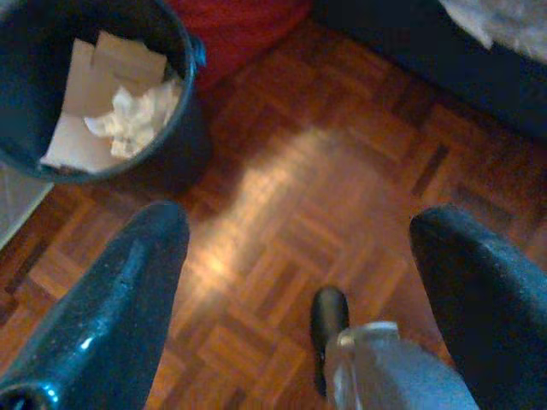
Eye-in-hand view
Prompt: What is the distance between the camera and the parquet floor at x=282, y=170? (Unit: inches) No need to be exact.
Response: 27 inches

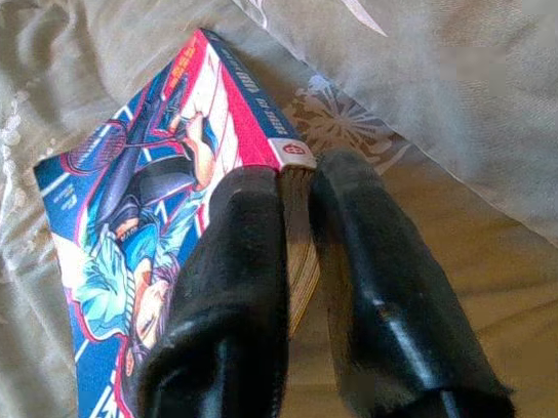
Prompt: What is the distance between the camera and the point at x=303, y=32? (Unit: inches) No need to be exact.
Response: 7 inches

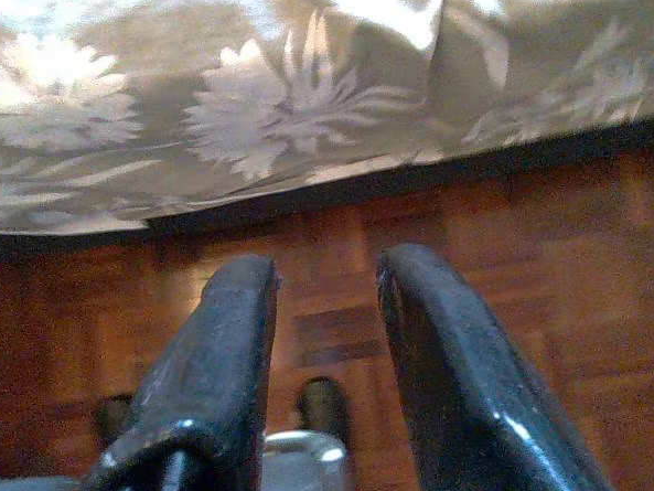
Prompt: What is the distance between the camera and the point at x=349, y=405? (Unit: inches) No need to be exact.
Response: 26 inches

